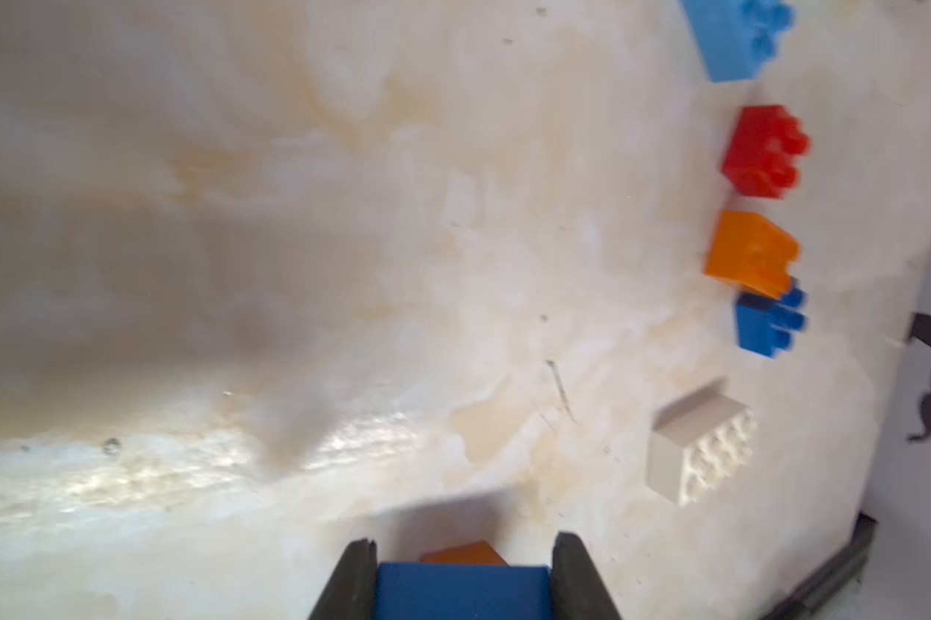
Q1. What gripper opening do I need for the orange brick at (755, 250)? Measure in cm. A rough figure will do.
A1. 4 cm

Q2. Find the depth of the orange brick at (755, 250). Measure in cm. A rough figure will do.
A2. 23 cm

